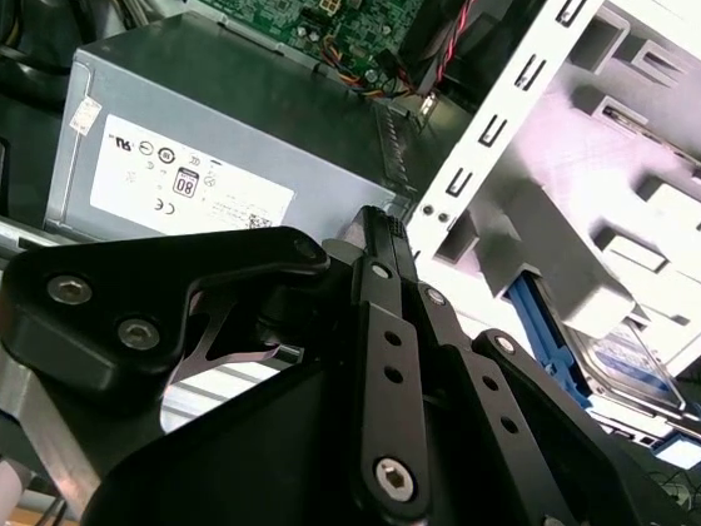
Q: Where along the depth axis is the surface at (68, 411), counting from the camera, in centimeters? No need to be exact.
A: about 7 cm
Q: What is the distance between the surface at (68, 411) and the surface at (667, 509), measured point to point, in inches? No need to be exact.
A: about 4 in
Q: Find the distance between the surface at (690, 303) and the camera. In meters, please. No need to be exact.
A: about 0.43 m
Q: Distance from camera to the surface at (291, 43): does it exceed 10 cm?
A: yep
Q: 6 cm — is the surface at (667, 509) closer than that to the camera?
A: nope
